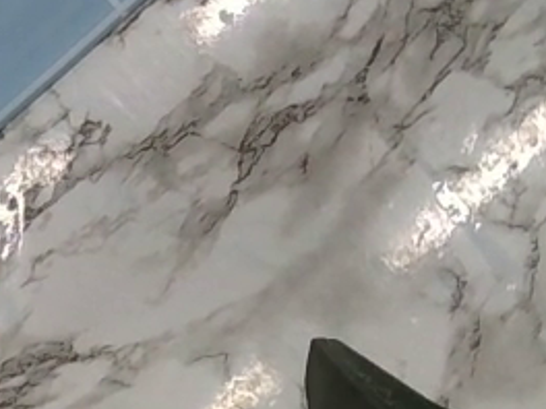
does the spot at pixel (451, 288) sit further than 15 centimeters away from the lens
Write 1 for yes and 0 for no.

1

does the spot at pixel (269, 189) sit further than 50 centimeters away from the lens
Write 1 for yes and 0 for no.

0

does the spot at pixel (261, 310) sit further than 10 centimeters away from the lens
Write 1 for yes and 0 for no.

1

does the spot at pixel (29, 106) sit further than 40 centimeters away from the lens
Write 1 for yes and 0 for no.

0

does the spot at pixel (234, 321) sit further than 20 centimeters away from the lens
Write 1 for yes and 0 for no.

1

does the spot at pixel (383, 248) sit further than 60 centimeters away from the lens
Write 1 for yes and 0 for no.

0

